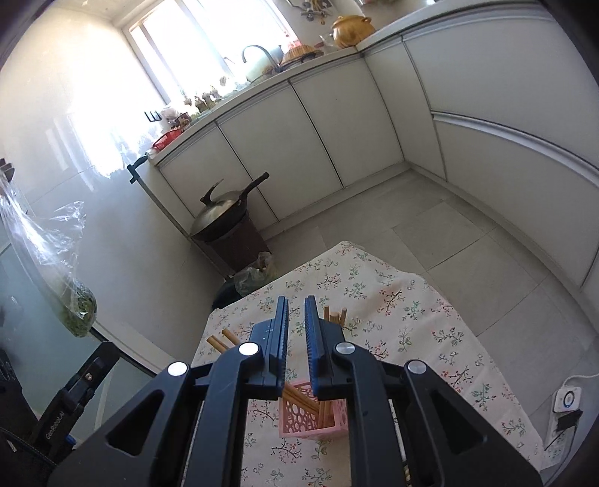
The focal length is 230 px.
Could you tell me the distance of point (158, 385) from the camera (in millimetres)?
53

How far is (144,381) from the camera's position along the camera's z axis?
0.409 meters

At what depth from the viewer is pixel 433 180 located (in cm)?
102.1

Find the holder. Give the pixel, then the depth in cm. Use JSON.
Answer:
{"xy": [313, 416], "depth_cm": 26.2}

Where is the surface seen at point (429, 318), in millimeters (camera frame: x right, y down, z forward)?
(223, 118, 328)

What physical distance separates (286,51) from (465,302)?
68.51 inches

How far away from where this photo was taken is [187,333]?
783 mm

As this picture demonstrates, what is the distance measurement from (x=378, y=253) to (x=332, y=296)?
1.593 ft

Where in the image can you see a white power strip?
[553, 457]

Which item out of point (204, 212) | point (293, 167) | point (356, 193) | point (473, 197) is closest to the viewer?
point (473, 197)

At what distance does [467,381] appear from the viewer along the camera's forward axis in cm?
21.5

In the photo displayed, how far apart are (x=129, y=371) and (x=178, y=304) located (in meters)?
0.441

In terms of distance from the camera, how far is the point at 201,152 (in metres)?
1.022

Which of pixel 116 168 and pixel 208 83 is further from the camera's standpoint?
pixel 208 83

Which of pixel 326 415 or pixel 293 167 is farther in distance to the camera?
pixel 293 167

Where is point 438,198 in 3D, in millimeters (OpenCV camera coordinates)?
(669, -232, 921)

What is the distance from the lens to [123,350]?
391 mm

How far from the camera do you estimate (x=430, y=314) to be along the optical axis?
33.2 cm

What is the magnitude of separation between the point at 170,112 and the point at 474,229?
194.2 cm
